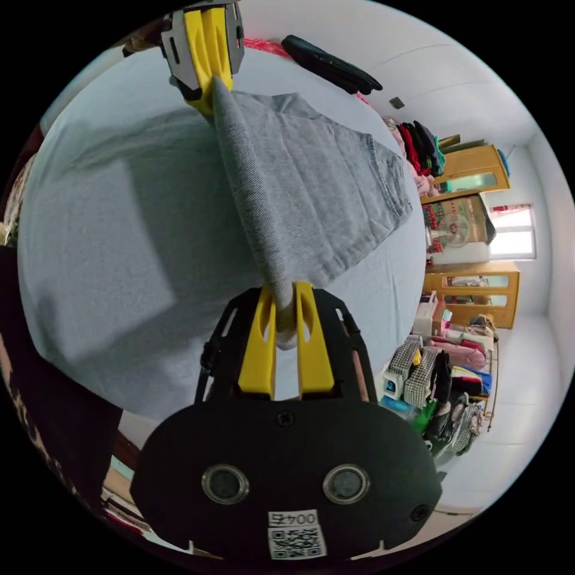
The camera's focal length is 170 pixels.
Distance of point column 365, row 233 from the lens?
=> About 25.8 cm.
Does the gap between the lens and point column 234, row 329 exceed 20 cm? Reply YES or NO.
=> NO.
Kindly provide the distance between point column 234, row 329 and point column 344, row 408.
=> About 6.3 cm.
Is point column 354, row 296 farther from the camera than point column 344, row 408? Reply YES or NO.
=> YES.
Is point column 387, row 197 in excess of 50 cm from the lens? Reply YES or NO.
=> NO.
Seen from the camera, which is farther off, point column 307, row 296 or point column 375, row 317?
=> Point column 375, row 317.
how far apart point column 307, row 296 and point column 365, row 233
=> About 22.1 cm.
